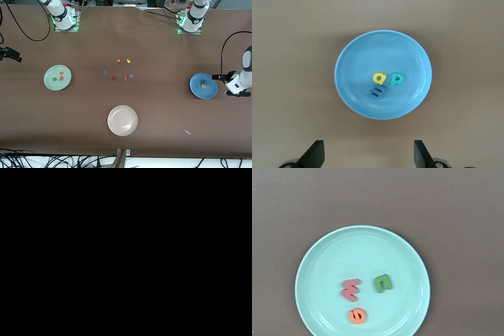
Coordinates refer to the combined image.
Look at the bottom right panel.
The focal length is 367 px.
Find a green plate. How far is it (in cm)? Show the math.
Pixel: (312, 315)
Edge pixels: (294, 291), (431, 291)
Size in pixels = 431 - 294 = 137 px
Real size: about 20.0 cm
Depth = focal length * real size / size in pixels = 367 * 20.0 / 137 = 53.6 cm
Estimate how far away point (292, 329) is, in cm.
57.5
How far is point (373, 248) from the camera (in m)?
0.539
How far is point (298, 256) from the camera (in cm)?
55.3
